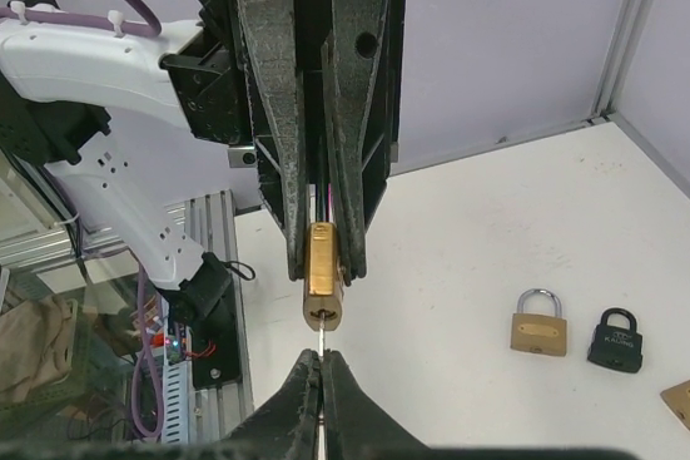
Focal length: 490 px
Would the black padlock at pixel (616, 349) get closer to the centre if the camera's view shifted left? No.
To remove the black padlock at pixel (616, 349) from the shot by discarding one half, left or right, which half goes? Right.
